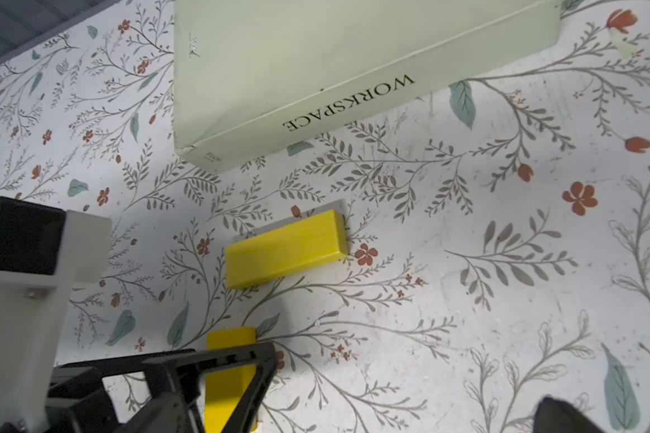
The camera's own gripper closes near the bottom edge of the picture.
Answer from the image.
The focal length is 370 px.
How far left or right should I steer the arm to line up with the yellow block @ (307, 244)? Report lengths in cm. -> 3.9cm to the left
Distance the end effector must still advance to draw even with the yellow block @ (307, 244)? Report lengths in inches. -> 5.9in
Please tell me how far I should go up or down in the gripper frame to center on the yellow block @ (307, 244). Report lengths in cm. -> 4.3cm down
